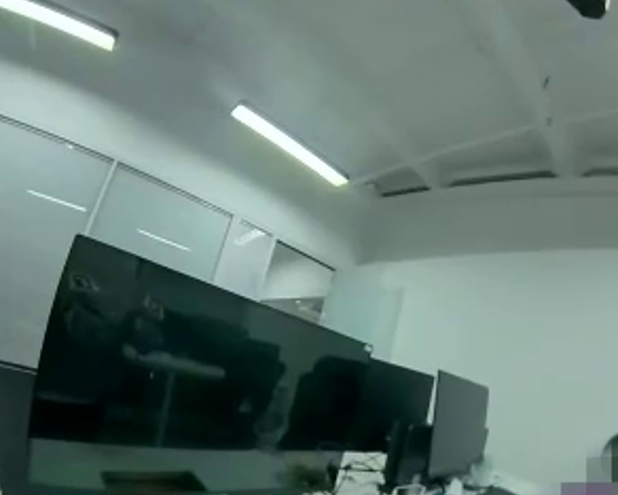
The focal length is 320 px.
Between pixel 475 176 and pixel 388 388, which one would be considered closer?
pixel 388 388

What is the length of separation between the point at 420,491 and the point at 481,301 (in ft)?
7.89

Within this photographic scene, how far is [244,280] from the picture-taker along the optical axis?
3380 mm

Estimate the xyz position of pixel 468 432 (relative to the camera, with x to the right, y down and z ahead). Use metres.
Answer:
(0.680, 0.752, 1.083)

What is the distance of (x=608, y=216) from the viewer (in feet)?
7.84

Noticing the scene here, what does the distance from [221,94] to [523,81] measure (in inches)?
110.28

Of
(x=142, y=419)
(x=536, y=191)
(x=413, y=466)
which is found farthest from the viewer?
(x=536, y=191)

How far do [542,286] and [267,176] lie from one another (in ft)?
10.01

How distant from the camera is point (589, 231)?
96.63 inches

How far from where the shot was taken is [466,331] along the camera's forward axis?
110.90 inches

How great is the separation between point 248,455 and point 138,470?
0.655 feet

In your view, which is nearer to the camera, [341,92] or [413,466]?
[413,466]

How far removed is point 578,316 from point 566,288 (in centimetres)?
28.8

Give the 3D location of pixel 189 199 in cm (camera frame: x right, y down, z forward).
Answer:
(-115.7, -49.3, 317.6)

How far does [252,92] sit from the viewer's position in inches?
132.15

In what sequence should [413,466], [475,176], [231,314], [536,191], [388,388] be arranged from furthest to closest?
[475,176] > [536,191] > [388,388] > [413,466] > [231,314]

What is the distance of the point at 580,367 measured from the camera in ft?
6.36

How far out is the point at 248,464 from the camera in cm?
49.4

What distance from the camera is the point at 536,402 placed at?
2036 millimetres

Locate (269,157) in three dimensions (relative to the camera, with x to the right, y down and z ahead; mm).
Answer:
(-444, -1028, 3774)

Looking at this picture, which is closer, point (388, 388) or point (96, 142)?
point (388, 388)

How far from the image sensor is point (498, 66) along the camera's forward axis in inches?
91.38

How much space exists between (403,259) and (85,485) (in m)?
3.79
